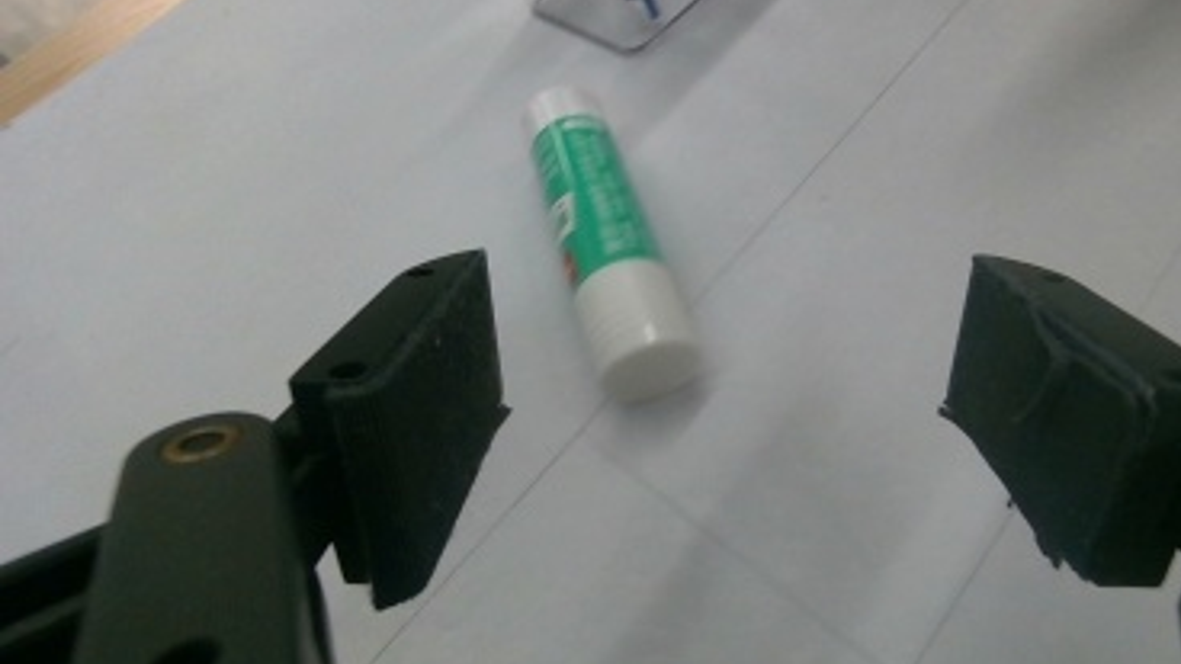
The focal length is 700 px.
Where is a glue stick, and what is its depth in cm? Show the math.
Position in the image: (630, 309)
Edges: (563, 259), (647, 225)
Span in the image = √((647 - 563)² + (259 - 225)²) = 91 px
Real span ≈ 2.3 cm
Depth = focal length · real span / span in the image = 700 · 2.3 / 91 = 17.7 cm
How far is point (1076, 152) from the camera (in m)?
0.191
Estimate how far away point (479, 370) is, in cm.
10.4
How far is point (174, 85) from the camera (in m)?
0.282
